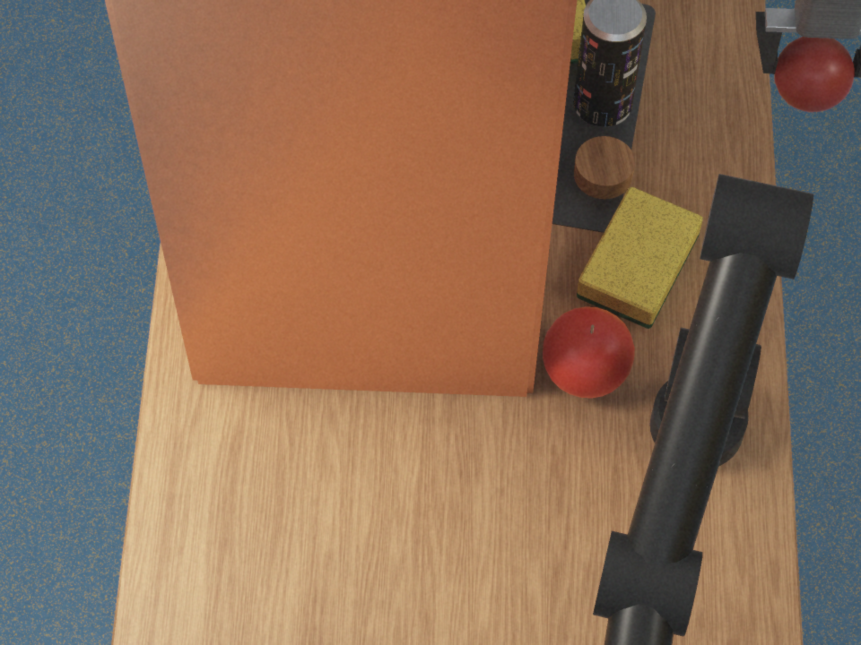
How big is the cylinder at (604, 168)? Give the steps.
Actual span ≈ 5.6 cm
Edge pixels: (604, 136), (604, 198)
Span in the image = 198 - 136 = 62 px
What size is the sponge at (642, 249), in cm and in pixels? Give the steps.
Actual span ≈ 11.0 cm
Edge pixels: (610, 312), (667, 202)
Span in the image = sqrt((667 - 610)^2 + (312 - 202)^2) = 124 px
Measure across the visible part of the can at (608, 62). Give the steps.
Actual span ≈ 5.1 cm
Edge pixels: (579, 59), (637, 65)
Span in the image = sqrt((637 - 579)^2 + (65 - 59)^2) = 58 px
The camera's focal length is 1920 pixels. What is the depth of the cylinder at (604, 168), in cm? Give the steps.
Distance from the camera = focal length * actual span / span in the image = 1920 * 5.6 / 62 = 173.4 cm
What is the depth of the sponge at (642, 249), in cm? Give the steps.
Distance from the camera = focal length * actual span / span in the image = 1920 * 11.0 / 124 = 170.3 cm
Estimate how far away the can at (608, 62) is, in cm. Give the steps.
Distance from the camera = focal length * actual span / span in the image = 1920 * 5.1 / 58 = 168.8 cm
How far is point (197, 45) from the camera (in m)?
1.185
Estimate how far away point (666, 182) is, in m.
1.694
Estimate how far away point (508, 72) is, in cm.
119.6
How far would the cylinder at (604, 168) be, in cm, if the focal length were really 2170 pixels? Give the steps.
Distance from the camera = focal length * actual span / span in the image = 2170 * 5.6 / 62 = 196.0 cm
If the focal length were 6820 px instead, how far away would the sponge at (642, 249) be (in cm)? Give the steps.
Distance from the camera = focal length * actual span / span in the image = 6820 * 11.0 / 124 = 605.0 cm
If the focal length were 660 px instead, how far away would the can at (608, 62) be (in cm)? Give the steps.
Distance from the camera = focal length * actual span / span in the image = 660 * 5.1 / 58 = 58.0 cm
